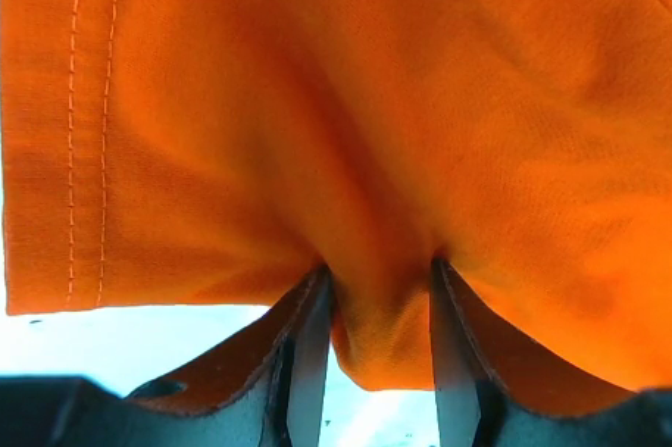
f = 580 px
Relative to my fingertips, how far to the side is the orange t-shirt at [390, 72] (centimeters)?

Right by 0.3 cm.

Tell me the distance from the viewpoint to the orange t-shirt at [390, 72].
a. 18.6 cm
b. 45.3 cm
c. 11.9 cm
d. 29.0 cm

c.

